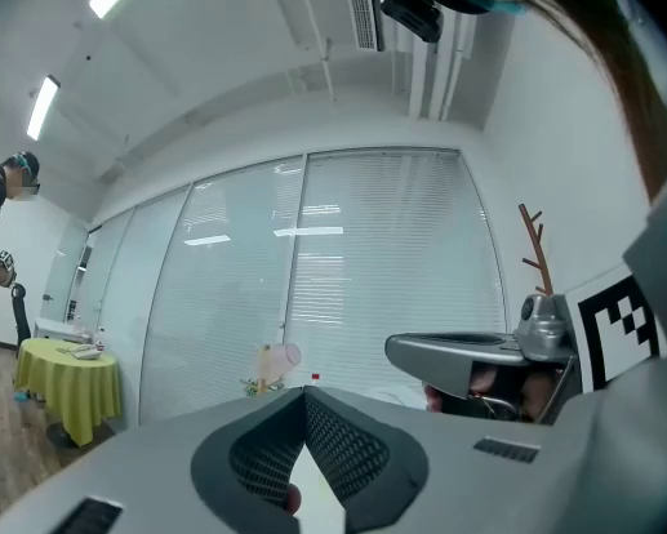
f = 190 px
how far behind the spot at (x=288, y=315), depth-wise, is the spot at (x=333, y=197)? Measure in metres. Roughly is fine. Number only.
0.22

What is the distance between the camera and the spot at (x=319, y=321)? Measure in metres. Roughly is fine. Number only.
0.87

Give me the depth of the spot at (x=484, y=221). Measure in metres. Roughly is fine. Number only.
0.96

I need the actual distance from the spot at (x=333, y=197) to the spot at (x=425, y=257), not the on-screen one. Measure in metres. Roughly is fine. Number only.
0.60

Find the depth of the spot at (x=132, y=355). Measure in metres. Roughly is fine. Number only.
0.90

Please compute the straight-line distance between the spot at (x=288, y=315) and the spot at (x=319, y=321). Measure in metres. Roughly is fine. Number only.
0.16

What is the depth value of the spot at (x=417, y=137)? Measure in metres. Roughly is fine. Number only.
1.23

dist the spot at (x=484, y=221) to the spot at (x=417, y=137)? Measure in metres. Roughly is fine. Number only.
0.74

